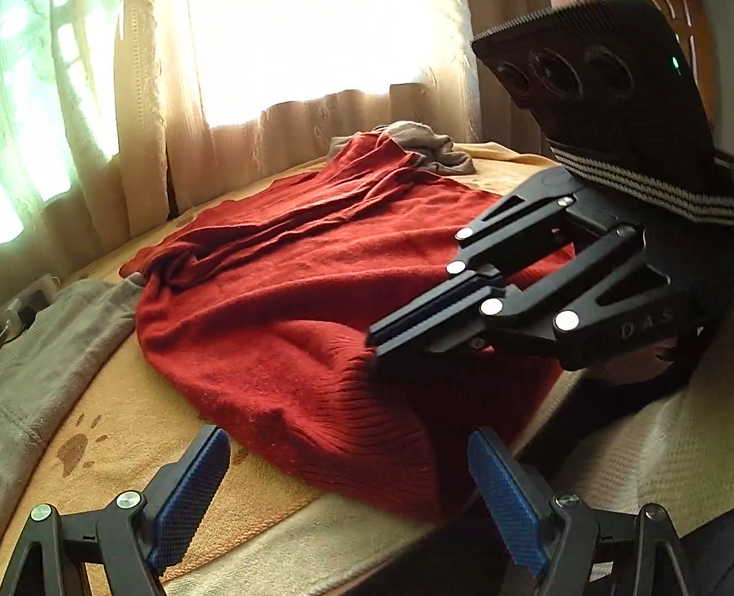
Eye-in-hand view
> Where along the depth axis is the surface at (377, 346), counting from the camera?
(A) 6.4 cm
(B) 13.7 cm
B
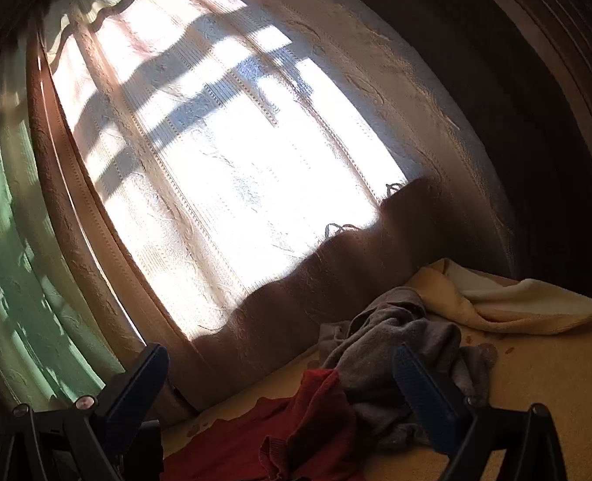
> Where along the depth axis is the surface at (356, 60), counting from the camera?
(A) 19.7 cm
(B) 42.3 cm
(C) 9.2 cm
B
